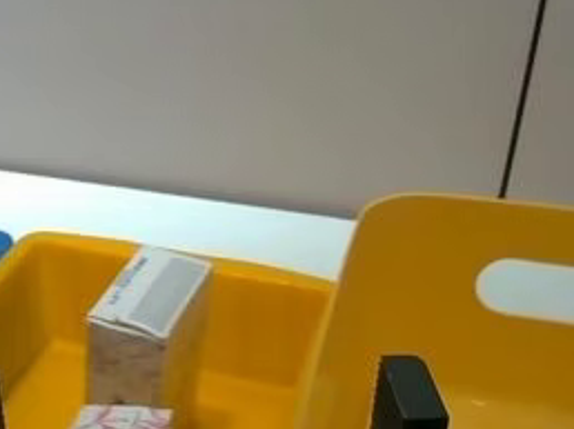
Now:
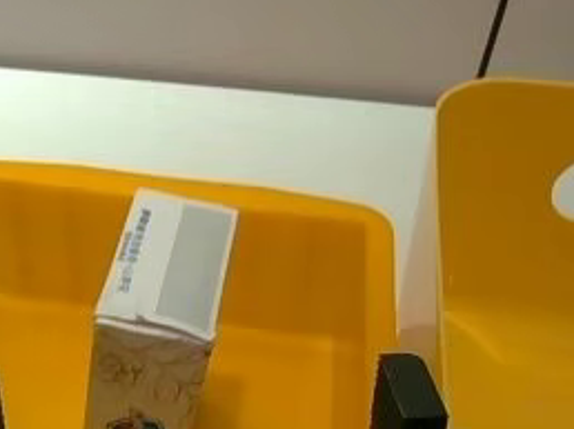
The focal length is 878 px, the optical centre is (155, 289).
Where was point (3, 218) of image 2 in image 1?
[62, 276]
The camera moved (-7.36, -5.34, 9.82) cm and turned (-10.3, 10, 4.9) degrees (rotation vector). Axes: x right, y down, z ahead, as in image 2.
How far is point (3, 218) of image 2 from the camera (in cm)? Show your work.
Same point in image 1: (62, 276)
Lens distortion: small
With the camera's turn undone = (62, 276) rotated by (10.3, -10, -4.9) degrees = (-109, 128)
Disparity in x = -109 - 3 = -112 px
Pixels from centre = -109 - 155 = -264 px
Depth = (focal length * move right - pixels from centre * move ahead) / disparity = (878 * (-7.36) - (-264) * 9.82) / (-112) = (-6462.08 - (-2592.48)) / (-112) = -3869.6 / (-112) = 34.5 cm
